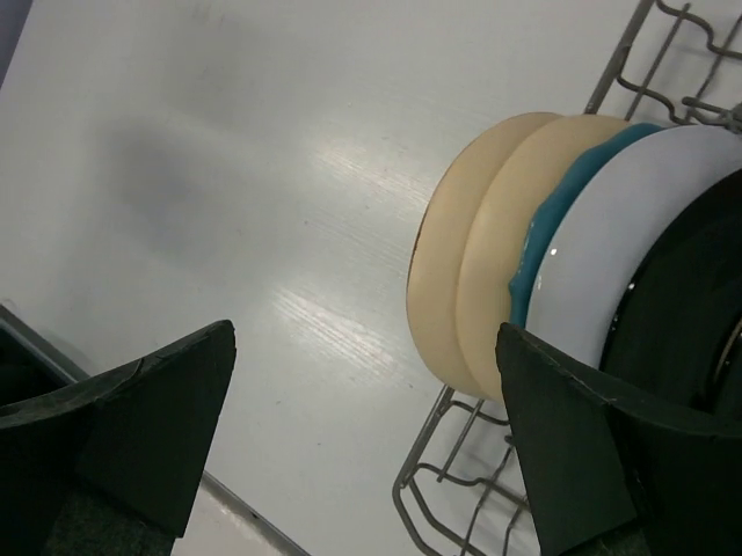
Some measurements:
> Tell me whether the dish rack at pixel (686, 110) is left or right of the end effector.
Right
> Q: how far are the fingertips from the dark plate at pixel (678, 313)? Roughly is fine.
17 cm
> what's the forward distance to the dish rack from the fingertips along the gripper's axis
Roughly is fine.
24 cm
